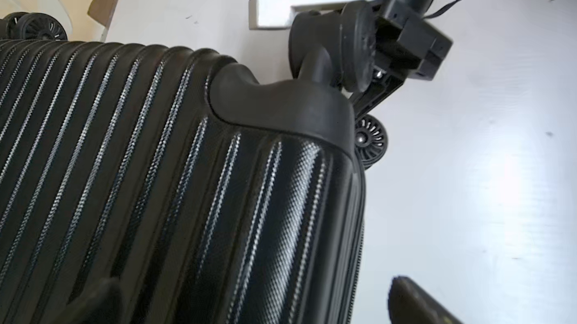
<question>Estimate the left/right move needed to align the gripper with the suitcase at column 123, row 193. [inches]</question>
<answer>2.8 inches to the left</answer>
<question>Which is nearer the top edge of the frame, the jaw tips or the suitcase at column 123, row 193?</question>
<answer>the suitcase at column 123, row 193</answer>
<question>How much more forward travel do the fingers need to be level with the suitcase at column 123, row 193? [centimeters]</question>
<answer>5.5 centimeters</answer>
